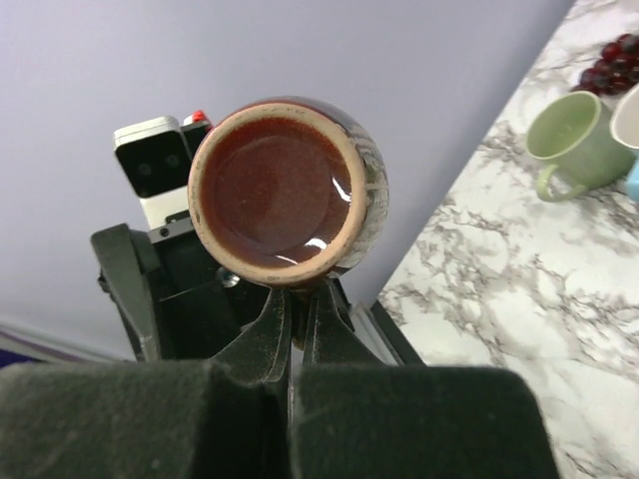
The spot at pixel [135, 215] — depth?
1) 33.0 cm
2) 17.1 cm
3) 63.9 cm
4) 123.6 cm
3
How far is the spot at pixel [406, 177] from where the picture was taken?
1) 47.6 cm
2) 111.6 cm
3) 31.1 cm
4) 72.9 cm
4
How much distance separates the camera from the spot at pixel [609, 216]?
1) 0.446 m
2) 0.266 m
1
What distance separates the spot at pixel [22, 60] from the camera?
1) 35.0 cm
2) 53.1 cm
2
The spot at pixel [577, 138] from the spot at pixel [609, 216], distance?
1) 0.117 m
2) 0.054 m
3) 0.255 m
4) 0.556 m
1
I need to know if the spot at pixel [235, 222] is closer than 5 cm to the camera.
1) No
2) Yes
1
